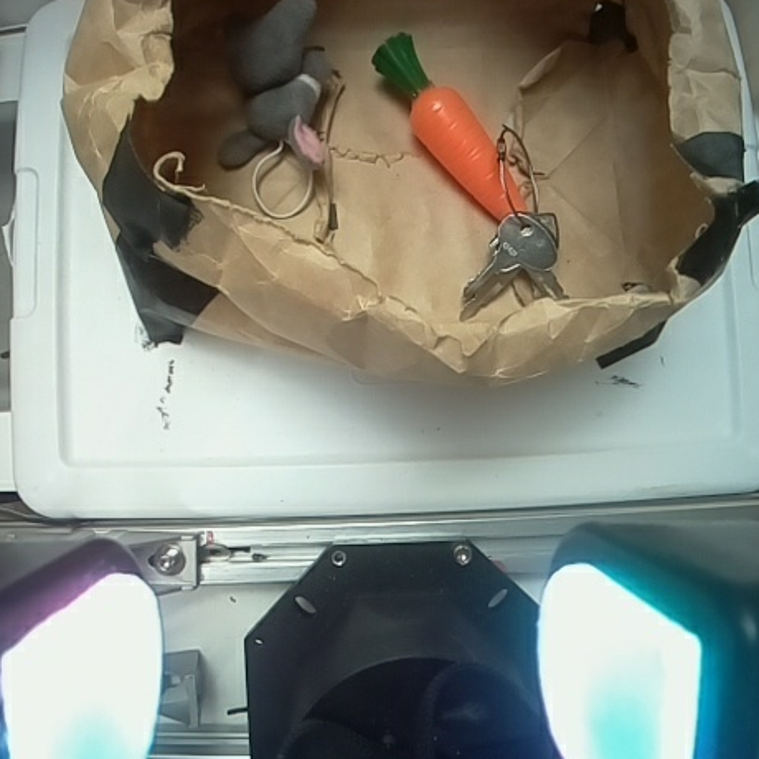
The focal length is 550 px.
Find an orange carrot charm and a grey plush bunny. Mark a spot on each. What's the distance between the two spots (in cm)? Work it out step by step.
Orange carrot charm: at (444, 122), depth ~ 26.5 cm
Grey plush bunny: at (282, 76), depth ~ 25.6 cm
Difference across the image ~ 8.1 cm
Depth difference = 26.5 - 25.6 = 0.9 cm
Distance = sqrt(difference across the image**2 + depth difference**2) = sqrt(8.1**2 + 0.9**2) = 8.1 cm
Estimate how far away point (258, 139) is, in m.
0.281
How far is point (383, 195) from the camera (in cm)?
29.0
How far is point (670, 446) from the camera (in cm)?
28.0
